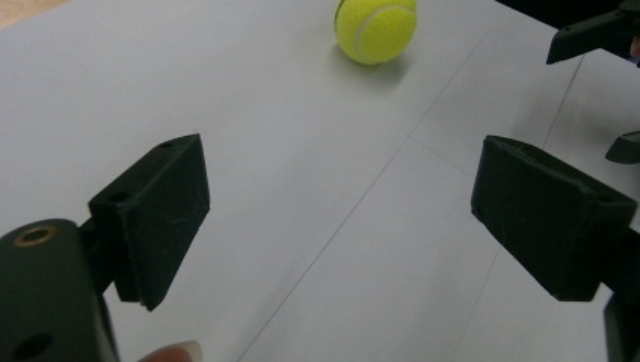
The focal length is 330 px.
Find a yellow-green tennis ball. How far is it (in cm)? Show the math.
Position in the image: (376, 23)
Edge pixels: (335, 32), (412, 32)
Span in pixels = 412 - 335 = 77 px
True span ≈ 6.0 cm
Distance = focal length · true span / span in pixels = 330 · 6.0 / 77 = 25.7 cm
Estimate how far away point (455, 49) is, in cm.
32.0
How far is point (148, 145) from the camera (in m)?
0.217
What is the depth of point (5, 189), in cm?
18.9
